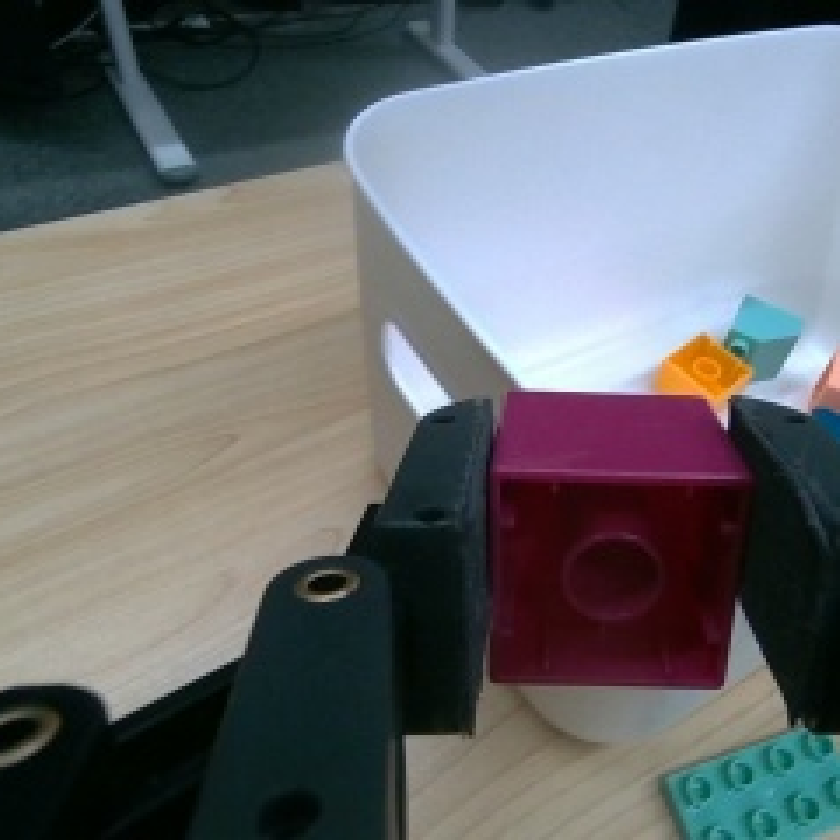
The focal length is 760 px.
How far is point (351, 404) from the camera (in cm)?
33.9
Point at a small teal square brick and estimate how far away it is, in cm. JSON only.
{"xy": [764, 330], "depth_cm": 35.9}
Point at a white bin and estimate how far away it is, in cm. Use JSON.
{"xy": [600, 194], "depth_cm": 31.0}
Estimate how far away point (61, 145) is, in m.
1.487
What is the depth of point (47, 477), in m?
0.293
